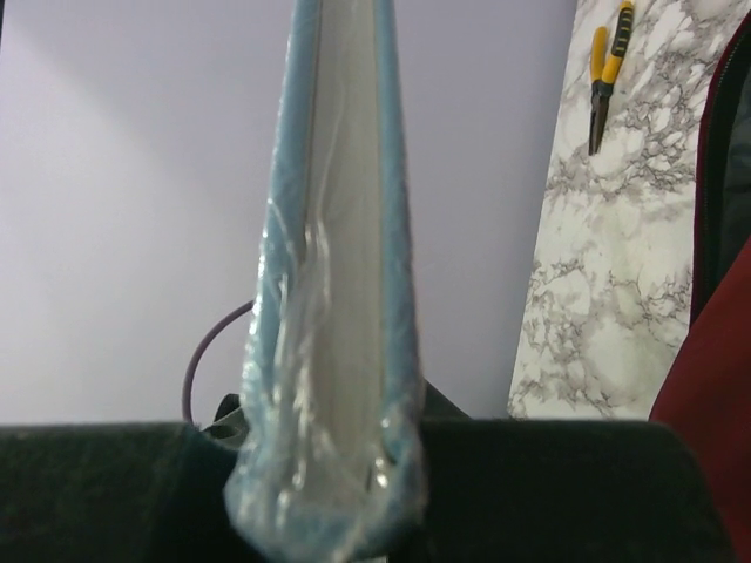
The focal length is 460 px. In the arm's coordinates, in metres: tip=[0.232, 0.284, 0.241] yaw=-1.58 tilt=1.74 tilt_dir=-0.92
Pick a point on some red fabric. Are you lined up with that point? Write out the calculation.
Red fabric: at (702, 404)
Going straight down, the gripper lands at: (735, 420)
Error right in the picture ≈ 0.003 m
Error up in the picture ≈ 0.013 m
Picture right, in the arm's axes = (cos(yaw), sin(yaw)) = (cos(-1.58), sin(-1.58)) = (-0.009, -1.000)
Picture up, in the arm's axes = (-sin(yaw), cos(yaw)) = (1.000, -0.009)
Move = error right · picture right + error up · picture up = 0.003 · (-0.009, -1.000) + 0.013 · (1.000, -0.009) = (0.013, -0.003) m
New position = tip + move = (0.232, 0.284) + (0.013, -0.003) = (0.245, 0.281) m
Length of the move = √(0.013² + (-0.003)²) = 0.013 m
Lined up (within 0.02 m)? 0.013 < 0.02, so yes
